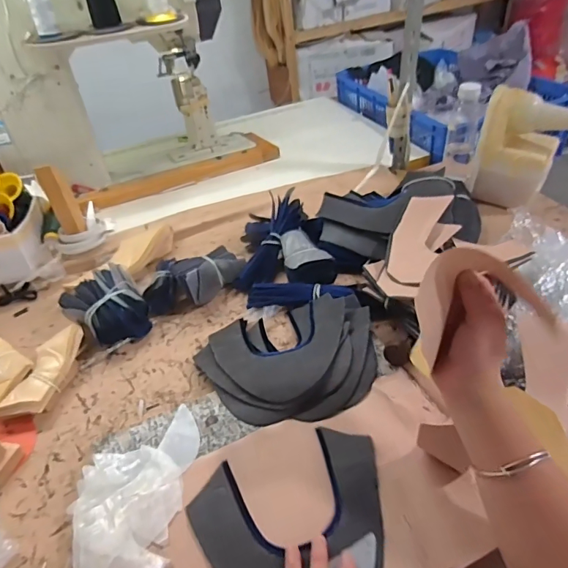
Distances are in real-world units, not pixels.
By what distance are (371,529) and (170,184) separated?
0.823 meters

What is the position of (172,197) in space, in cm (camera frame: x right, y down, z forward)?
(-25.0, -19.3, 98.9)

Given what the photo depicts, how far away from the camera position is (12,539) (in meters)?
0.470

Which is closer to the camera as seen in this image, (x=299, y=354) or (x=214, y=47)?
(x=299, y=354)

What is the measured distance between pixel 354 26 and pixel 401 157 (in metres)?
1.460

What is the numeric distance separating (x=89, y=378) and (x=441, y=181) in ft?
2.148

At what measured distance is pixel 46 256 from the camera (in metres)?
0.818

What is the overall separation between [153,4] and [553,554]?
99.1 cm

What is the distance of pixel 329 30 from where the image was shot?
2077mm

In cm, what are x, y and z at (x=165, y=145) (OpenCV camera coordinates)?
(-32.5, -37.9, 120.7)

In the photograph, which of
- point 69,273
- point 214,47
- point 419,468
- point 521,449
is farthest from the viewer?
point 214,47

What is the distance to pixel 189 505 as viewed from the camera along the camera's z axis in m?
0.469

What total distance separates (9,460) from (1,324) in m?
0.290

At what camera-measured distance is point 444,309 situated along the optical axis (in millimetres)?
413

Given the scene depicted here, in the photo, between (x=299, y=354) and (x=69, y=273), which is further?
(x=69, y=273)

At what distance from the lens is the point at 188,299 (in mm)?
736

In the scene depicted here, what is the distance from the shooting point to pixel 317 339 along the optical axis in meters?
0.606

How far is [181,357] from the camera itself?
0.656m

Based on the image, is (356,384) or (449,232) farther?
(449,232)

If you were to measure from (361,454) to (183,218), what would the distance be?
61.6cm

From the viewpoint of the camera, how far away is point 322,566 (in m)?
0.407

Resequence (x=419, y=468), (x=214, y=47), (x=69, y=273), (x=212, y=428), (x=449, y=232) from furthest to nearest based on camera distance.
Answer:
(x=214, y=47) → (x=69, y=273) → (x=449, y=232) → (x=212, y=428) → (x=419, y=468)

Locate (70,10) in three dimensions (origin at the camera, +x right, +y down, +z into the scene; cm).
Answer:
(-40.0, -51.3, 82.8)
